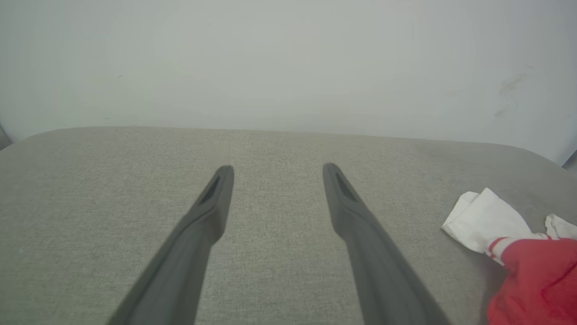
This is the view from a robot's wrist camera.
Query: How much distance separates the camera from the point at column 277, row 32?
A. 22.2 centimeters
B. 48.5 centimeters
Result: B. 48.5 centimeters
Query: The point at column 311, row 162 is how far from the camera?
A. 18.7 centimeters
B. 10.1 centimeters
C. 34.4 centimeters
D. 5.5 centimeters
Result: C. 34.4 centimeters
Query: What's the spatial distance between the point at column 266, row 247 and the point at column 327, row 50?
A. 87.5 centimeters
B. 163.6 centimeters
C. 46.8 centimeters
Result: C. 46.8 centimeters
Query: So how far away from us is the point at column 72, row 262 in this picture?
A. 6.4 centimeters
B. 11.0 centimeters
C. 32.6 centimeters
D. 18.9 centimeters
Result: D. 18.9 centimeters
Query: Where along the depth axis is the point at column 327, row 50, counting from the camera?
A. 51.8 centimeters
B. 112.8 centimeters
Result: A. 51.8 centimeters
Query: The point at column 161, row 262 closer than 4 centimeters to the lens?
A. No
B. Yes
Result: A. No
